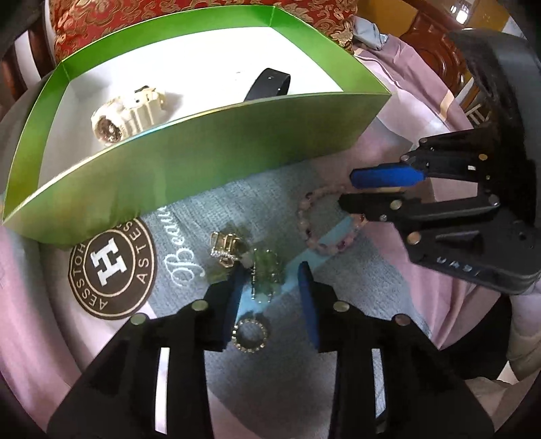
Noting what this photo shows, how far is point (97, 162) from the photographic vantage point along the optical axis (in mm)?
66

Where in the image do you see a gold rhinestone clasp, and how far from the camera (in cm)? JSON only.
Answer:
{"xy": [225, 247], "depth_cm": 12.8}

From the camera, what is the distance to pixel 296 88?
0.199 meters

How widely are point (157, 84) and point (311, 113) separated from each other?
187 millimetres

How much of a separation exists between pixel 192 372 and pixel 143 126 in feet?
0.557

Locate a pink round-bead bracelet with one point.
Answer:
[313,233]

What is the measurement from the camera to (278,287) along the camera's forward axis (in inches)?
5.01

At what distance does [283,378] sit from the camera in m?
0.102

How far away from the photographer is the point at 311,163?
168mm

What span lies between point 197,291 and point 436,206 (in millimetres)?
147

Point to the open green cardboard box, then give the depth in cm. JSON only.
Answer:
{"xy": [210, 162], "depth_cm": 11.4}

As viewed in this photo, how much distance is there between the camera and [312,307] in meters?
0.081

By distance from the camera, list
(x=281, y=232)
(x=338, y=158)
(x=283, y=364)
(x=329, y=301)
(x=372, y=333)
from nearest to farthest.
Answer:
1. (x=372, y=333)
2. (x=329, y=301)
3. (x=283, y=364)
4. (x=281, y=232)
5. (x=338, y=158)

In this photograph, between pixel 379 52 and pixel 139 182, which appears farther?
pixel 379 52

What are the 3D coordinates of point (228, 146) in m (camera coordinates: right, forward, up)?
(-0.023, 0.108, 0.037)

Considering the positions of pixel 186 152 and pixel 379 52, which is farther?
pixel 379 52

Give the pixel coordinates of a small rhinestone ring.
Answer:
(251, 336)

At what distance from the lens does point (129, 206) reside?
111 mm

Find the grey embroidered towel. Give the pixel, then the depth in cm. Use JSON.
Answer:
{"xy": [237, 209], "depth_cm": 14.3}

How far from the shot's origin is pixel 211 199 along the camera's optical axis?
5.62 inches

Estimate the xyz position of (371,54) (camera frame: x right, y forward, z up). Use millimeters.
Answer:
(199, 281, 315)

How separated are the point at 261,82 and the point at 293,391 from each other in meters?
0.210
